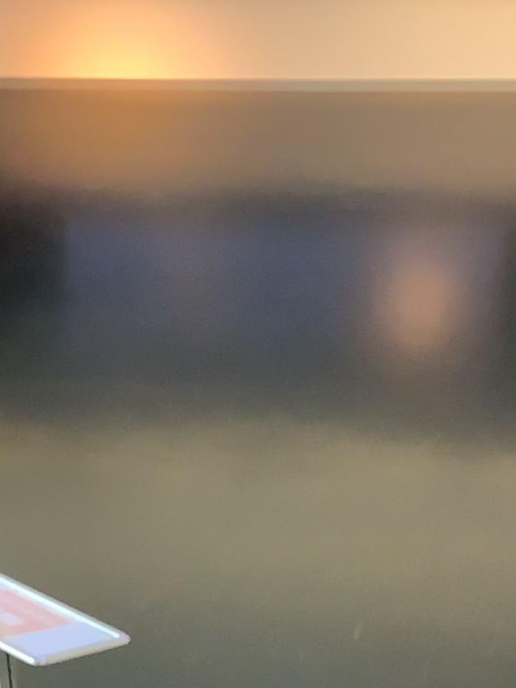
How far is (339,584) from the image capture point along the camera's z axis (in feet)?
13.7

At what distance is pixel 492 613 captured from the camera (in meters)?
4.07

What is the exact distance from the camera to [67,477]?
15.4ft

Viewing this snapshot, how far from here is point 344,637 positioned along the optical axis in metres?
3.96

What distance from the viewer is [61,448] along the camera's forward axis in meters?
4.90

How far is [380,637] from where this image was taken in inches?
156
